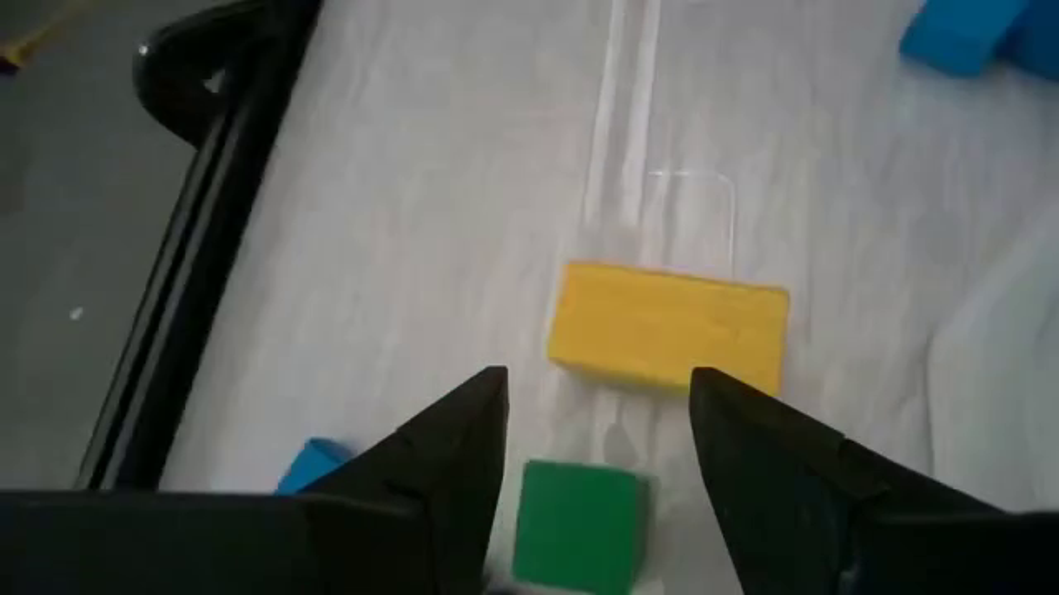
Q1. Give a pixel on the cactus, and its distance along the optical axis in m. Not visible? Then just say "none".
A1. none

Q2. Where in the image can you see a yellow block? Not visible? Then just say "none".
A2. [666, 324]

